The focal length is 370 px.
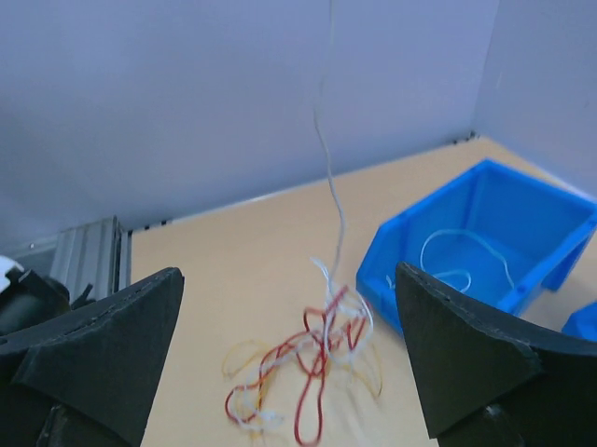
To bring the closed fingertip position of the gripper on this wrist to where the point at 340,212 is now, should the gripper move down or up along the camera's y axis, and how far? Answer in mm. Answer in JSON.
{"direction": "up", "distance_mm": 40}

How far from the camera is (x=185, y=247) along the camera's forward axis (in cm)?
56.6

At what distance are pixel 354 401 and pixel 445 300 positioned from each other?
312 mm

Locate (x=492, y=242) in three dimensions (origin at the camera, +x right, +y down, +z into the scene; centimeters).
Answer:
(26.8, 2.3, 51.2)

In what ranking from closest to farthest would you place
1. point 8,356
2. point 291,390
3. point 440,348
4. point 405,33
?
point 8,356 → point 440,348 → point 291,390 → point 405,33

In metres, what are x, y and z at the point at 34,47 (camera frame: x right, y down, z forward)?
(-0.342, -0.230, 0.468)

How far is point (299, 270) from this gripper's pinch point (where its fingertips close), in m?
0.363

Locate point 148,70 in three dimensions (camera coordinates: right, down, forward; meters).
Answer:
(-0.218, -0.224, 0.525)

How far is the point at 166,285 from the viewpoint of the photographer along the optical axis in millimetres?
131

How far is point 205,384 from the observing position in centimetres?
40.0

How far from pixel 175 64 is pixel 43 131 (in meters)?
0.216

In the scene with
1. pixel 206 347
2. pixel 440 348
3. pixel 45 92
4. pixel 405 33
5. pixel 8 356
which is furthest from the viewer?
pixel 405 33

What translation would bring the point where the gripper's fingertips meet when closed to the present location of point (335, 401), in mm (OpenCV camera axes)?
(41, 160, 224)

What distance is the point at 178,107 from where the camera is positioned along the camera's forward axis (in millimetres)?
569

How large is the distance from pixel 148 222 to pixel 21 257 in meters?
0.202

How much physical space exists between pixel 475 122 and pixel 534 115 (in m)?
0.146

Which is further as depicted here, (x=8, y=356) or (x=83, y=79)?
(x=83, y=79)

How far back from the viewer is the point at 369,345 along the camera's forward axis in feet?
1.366

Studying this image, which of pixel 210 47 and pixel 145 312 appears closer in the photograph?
pixel 145 312

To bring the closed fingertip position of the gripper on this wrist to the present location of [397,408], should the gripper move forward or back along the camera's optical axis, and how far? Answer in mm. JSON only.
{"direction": "forward", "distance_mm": 214}

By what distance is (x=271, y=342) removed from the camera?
0.430 meters

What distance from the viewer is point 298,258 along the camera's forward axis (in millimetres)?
527

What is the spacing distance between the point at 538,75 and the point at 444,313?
2.234 ft

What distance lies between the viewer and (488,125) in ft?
2.443

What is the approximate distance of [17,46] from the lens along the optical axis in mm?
462

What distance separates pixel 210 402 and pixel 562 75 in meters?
0.683

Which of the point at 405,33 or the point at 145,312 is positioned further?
the point at 405,33
